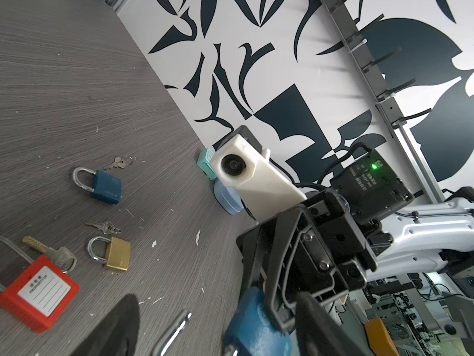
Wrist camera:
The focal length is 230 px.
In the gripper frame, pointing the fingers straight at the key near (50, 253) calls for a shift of 16.2 centimeters left and 7.6 centimeters down.
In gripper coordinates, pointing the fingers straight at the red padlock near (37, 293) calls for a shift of 14.7 centimeters left and 7.8 centimeters down.
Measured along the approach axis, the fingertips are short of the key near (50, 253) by 11.1 centimeters.
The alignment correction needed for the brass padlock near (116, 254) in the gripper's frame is 11.6 centimeters left and 11.2 centimeters down.
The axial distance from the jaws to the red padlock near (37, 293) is 7.0 centimeters.
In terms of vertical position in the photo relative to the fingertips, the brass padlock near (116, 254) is further up.
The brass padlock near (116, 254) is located 21.9 centimeters from the end effector's fingertips.
